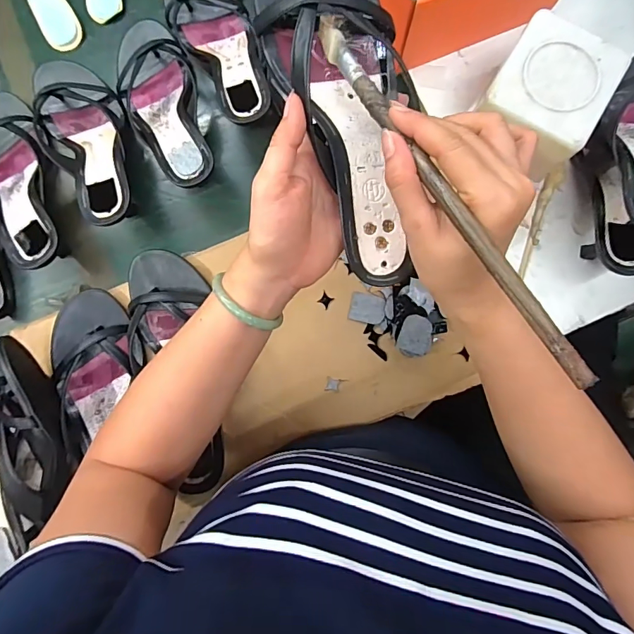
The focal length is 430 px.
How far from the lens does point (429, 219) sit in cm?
24.5

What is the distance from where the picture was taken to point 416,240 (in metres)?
0.251

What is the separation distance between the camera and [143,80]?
500mm

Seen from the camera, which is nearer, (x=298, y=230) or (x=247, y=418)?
(x=298, y=230)

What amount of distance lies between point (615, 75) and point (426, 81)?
18.4 cm

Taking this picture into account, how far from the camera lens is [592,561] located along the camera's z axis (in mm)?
296

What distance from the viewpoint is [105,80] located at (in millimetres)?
502

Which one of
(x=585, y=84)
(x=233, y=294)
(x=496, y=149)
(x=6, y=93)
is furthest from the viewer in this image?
(x=6, y=93)

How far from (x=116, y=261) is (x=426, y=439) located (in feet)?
1.329

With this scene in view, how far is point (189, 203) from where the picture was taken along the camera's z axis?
0.513m

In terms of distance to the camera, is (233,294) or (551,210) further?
(551,210)

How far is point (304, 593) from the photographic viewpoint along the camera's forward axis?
8.59 inches

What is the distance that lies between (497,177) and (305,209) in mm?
118

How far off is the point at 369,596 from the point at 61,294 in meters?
0.458

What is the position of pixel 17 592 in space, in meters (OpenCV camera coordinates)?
(-0.151, 0.137, 0.232)

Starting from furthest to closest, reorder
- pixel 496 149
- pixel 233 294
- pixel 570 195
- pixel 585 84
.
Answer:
pixel 570 195
pixel 585 84
pixel 233 294
pixel 496 149

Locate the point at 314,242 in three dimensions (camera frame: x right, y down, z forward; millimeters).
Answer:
(-2, -53, 297)

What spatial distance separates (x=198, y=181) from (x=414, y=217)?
0.288 m

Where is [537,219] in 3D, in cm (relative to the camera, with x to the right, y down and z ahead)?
(23.9, -10.7, 45.9)

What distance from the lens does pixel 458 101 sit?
1.525 ft

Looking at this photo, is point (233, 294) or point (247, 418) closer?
point (233, 294)

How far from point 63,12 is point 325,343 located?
1.737ft

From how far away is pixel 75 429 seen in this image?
44.2cm
